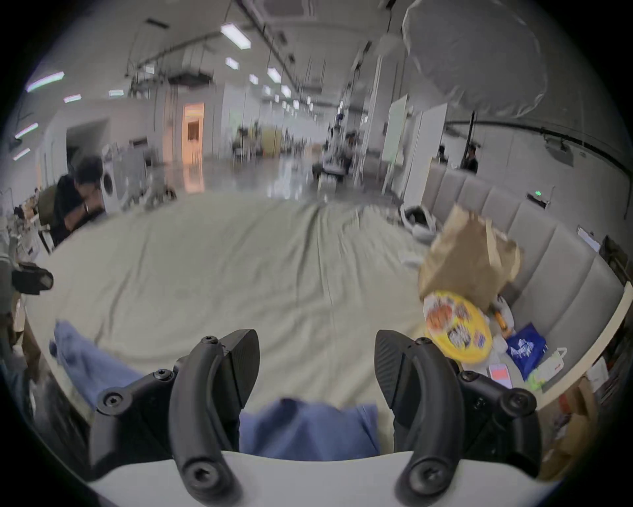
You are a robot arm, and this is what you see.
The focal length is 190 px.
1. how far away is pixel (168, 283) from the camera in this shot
about 0.359 m
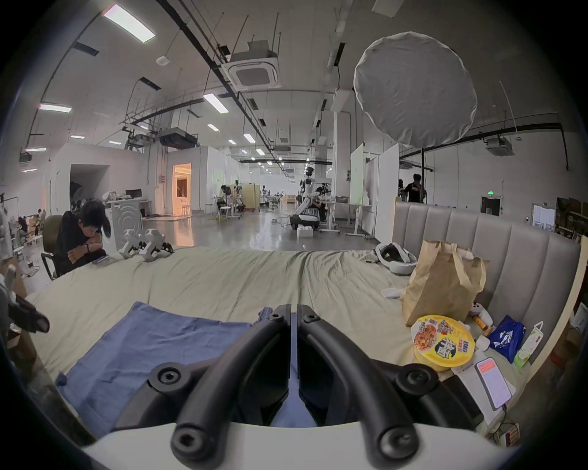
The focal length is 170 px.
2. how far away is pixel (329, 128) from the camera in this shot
about 6.036 m
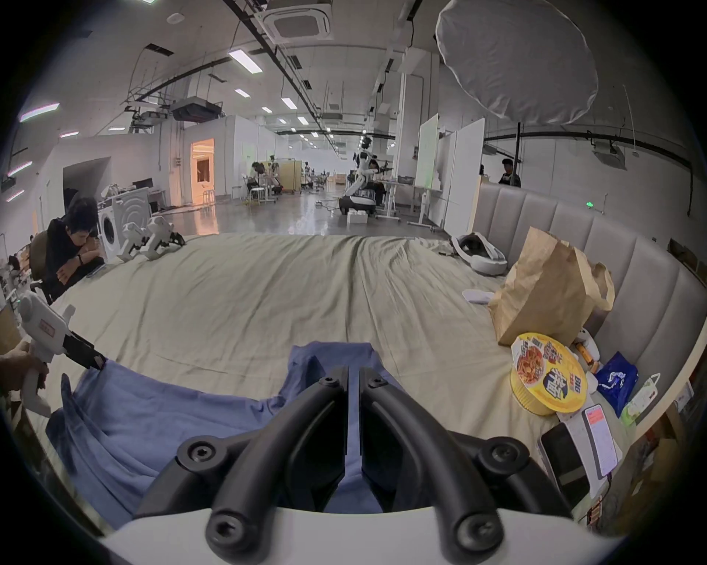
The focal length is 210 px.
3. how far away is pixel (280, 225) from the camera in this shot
about 3.255 m
